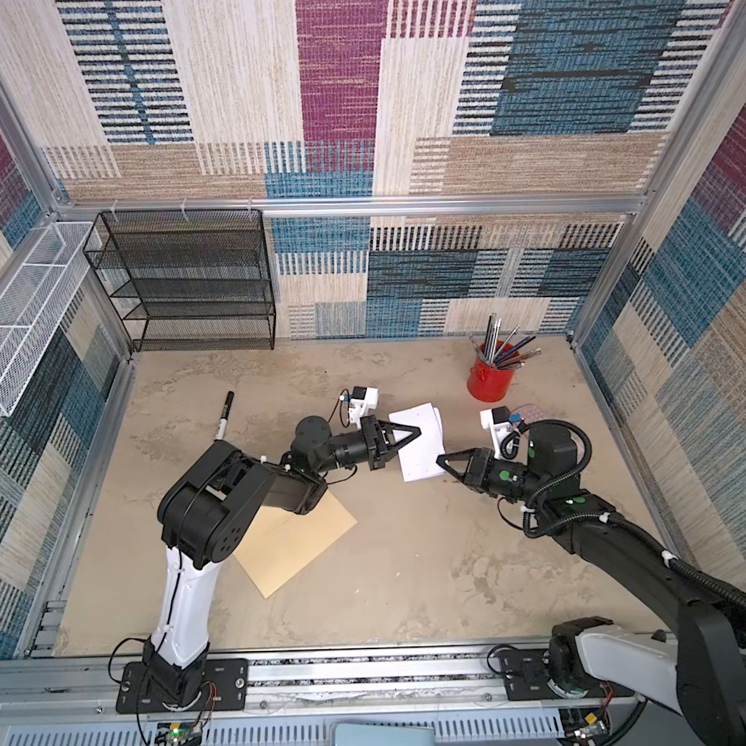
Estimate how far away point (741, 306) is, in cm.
75.7
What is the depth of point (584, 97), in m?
0.820
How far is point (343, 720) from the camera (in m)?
0.726
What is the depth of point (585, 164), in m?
0.917
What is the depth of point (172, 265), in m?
1.086
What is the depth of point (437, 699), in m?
0.739
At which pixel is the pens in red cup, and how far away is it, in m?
(501, 352), 1.068 m
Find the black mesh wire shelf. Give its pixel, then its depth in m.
(174, 275), 1.109 m
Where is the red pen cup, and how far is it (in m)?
(487, 382), 1.066 m
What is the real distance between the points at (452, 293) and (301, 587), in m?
0.759
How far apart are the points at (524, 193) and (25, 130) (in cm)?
94.5
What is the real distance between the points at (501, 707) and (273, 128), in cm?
103.8
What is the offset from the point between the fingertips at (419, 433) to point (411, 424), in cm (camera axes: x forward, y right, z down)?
0.5, -1.5, -1.6
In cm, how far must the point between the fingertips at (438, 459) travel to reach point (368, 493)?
18.8
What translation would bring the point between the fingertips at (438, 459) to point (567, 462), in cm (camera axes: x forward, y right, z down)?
-17.6, 14.2, -2.2
